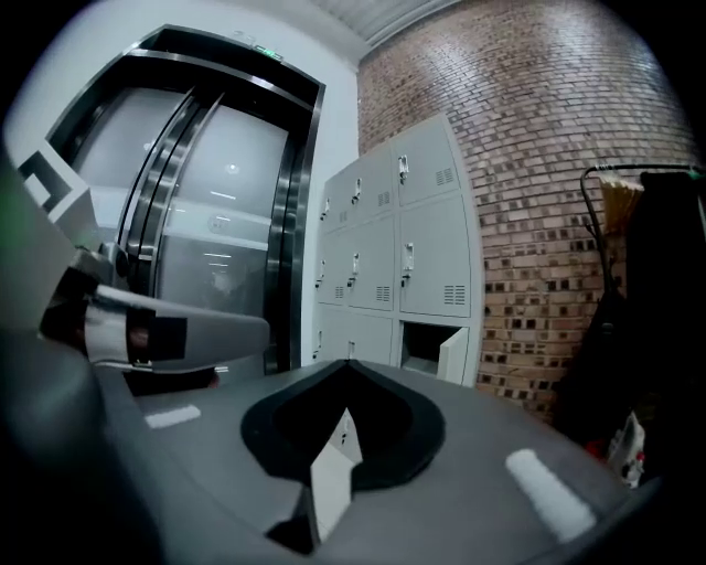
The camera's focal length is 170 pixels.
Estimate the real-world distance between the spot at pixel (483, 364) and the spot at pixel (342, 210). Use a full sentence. The 3D distance between the spot at pixel (483, 364) and the spot at pixel (342, 210) comes to 1178 mm.
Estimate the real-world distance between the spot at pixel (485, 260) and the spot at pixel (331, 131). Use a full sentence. The 3D distance between the spot at pixel (485, 260) and the spot at pixel (331, 131) comes to 1658 mm.
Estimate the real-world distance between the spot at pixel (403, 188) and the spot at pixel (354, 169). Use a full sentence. The 3D distance between the spot at pixel (403, 188) and the spot at pixel (354, 169) comes to 421 mm.
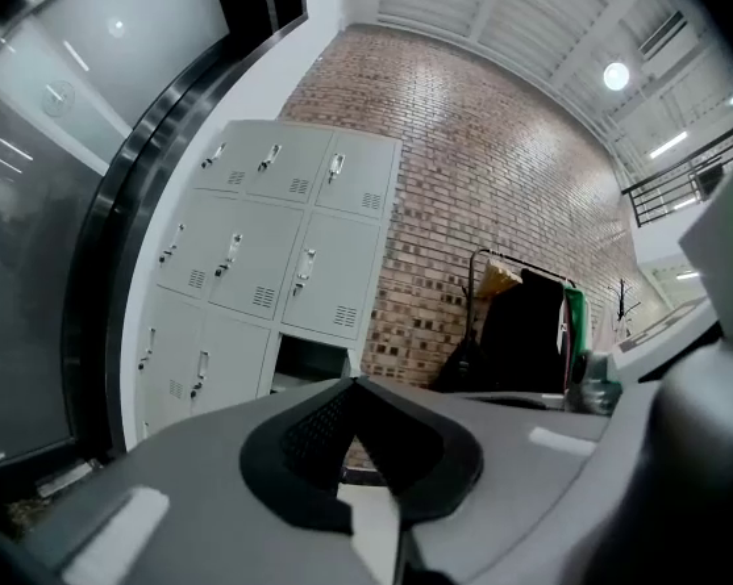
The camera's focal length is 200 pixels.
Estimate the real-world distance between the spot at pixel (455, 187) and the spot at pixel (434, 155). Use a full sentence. The 3D distance between the spot at pixel (455, 187) and the spot at pixel (434, 155) comes to 303 mm.
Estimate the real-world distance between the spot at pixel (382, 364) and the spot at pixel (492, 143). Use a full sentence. The 3D distance between the spot at pixel (382, 364) and the spot at pixel (492, 143) comes to 2136 mm.
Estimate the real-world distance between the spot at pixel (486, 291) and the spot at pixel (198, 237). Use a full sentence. The 3D distance between the spot at pixel (486, 291) and the spot at pixel (198, 237) comes to 1484 mm.
